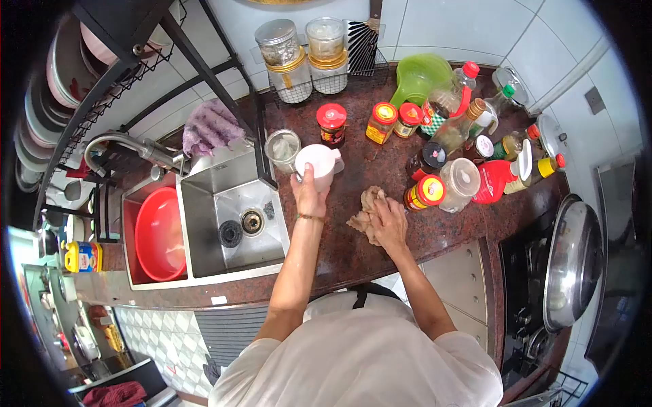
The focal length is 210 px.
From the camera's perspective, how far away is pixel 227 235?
29.22 inches

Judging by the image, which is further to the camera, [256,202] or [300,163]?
[256,202]

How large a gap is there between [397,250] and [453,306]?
75.7 centimetres

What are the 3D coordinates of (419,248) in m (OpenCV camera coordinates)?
(0.238, 0.123, 0.506)

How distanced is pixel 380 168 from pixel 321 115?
21.7 centimetres

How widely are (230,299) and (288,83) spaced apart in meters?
0.590

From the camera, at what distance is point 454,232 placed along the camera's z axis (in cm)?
50.5

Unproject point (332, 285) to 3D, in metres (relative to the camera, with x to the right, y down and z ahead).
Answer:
(0.010, 0.212, 0.499)

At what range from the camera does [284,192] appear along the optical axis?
54.9 cm

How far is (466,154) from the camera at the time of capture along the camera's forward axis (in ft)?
1.740

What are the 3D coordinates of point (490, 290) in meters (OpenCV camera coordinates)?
(0.538, 0.294, 0.494)

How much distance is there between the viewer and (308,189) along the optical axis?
0.405 metres

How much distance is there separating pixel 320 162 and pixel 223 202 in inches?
20.81

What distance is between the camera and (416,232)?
511 mm

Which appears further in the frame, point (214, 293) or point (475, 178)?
point (214, 293)

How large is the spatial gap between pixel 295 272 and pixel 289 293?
0.044 m

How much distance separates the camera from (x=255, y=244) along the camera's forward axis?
74.1 centimetres

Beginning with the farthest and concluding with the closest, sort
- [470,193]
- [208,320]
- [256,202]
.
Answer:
1. [208,320]
2. [256,202]
3. [470,193]

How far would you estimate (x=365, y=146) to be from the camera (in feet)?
1.837

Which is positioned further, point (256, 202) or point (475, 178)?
point (256, 202)

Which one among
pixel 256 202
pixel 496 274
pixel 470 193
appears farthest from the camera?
pixel 256 202

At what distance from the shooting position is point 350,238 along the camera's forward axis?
51.6 cm

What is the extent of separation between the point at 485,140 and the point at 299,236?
565mm
